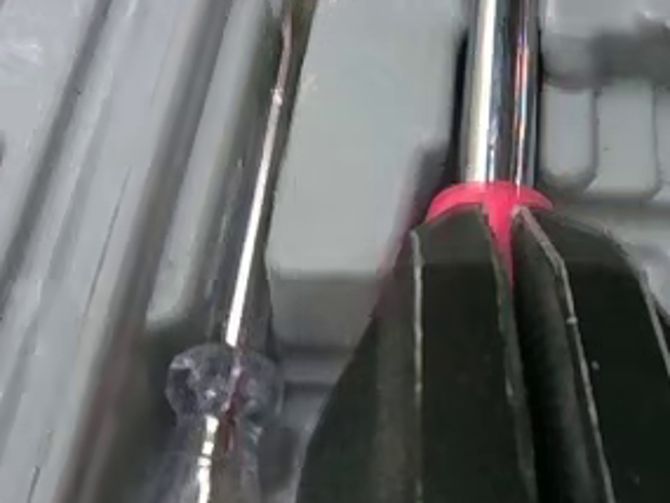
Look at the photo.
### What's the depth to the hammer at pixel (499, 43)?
120 mm

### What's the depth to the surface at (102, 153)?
114 mm

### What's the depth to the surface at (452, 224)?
100 mm

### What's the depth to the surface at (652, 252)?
114 mm

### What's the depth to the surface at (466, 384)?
66 mm

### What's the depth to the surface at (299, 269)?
106 mm

